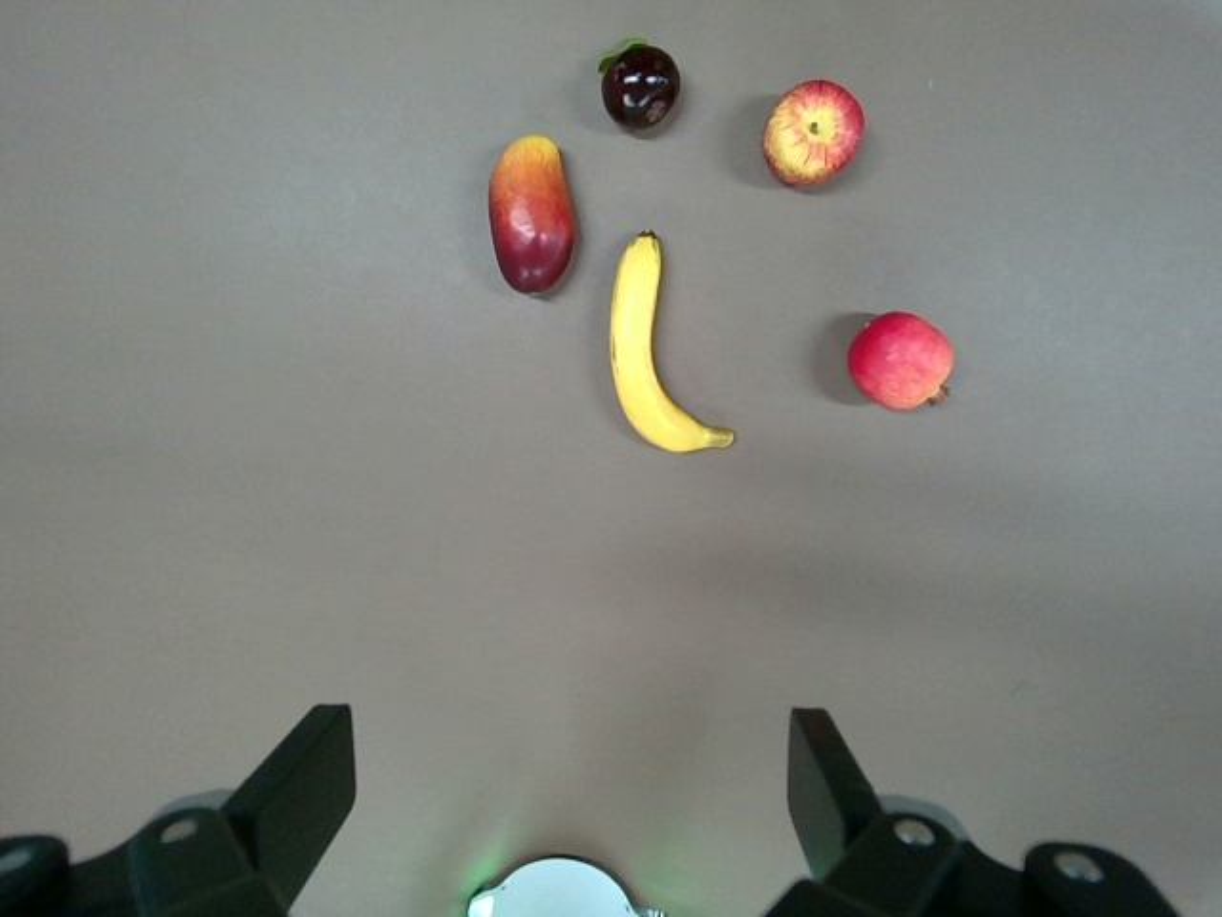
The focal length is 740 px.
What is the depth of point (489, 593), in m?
0.695
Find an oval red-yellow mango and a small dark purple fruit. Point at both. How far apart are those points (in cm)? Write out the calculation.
Oval red-yellow mango: pixel (531, 218), depth ≈ 57.7 cm
Small dark purple fruit: pixel (638, 75), depth ≈ 55.8 cm
Offset across the image ≈ 13.2 cm
Depth offset = 57.7 − 55.8 = 1.9 cm
Distance = √(offset across the image² + depth offset²) = √(13.2² + 1.9²) = 13.3 cm
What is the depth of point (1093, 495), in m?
0.653
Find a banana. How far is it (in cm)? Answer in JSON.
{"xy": [652, 411], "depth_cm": 62.4}
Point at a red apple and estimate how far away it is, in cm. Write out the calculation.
Location: (816, 123)
Opposite edges: (772, 114), (853, 155)
Apparent size = √((853 − 772)² + (155 − 114)²) = 91 px
True size ≈ 6.8 cm
Depth = focal length × true size / apparent size = 740 × 6.8 / 91 = 55.3 cm
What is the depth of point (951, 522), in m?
0.663
